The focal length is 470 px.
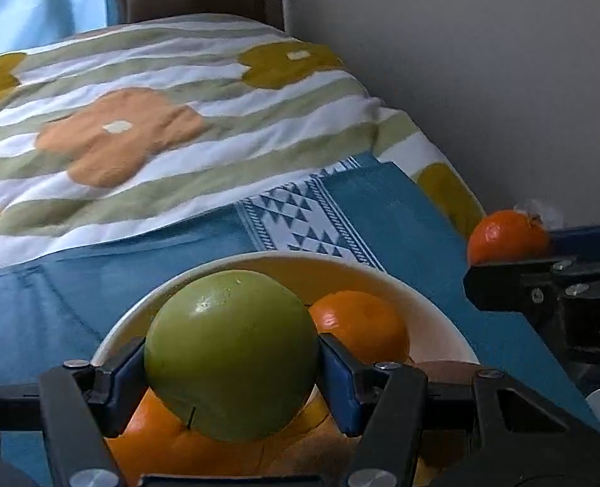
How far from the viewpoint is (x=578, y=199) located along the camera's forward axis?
721mm

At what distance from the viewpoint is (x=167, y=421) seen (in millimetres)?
173

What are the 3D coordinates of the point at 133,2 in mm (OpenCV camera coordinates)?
(-468, -714, 1194)

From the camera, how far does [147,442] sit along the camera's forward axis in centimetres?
16.7

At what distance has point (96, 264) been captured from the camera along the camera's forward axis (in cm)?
30.1

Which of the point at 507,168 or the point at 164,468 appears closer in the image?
the point at 164,468

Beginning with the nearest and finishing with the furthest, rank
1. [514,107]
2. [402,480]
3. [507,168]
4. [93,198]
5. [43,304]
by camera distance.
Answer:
[402,480] → [43,304] → [93,198] → [514,107] → [507,168]

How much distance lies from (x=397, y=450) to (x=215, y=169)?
0.660m

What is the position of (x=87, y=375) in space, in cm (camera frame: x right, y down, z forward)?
(-5.0, 3.2, 10.2)

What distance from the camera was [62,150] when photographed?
2.288 ft

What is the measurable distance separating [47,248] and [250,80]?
0.531m

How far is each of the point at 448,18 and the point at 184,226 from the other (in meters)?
0.768

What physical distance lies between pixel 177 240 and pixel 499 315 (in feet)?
0.741

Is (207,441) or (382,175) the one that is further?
(382,175)

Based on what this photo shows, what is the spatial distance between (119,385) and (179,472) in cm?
8.0

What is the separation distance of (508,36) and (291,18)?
2.606 feet

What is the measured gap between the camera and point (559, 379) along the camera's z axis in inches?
9.89

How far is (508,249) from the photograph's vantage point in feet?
0.549

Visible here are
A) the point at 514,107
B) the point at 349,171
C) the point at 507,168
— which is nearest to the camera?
the point at 349,171

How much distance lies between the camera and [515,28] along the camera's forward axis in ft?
2.326

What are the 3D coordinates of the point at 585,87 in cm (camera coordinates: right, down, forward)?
(47.2, -24.5, 63.3)

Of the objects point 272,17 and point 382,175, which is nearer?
point 382,175

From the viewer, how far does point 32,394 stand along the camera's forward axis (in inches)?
3.48
